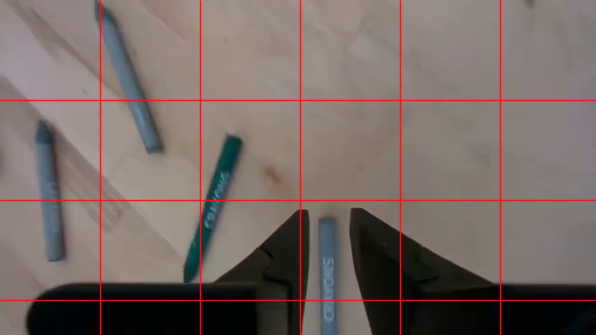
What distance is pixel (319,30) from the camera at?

About 0.141 metres

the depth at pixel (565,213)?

About 0.124 metres

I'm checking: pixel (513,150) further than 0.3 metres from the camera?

No

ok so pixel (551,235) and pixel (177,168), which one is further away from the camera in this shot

Pixel (177,168)

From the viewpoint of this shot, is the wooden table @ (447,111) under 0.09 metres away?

No

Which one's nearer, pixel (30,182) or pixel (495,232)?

Pixel (495,232)

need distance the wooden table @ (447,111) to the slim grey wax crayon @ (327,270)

About 0.093 metres

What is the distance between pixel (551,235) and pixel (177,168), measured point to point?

About 0.181 metres

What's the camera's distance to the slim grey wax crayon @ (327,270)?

About 0.150 metres

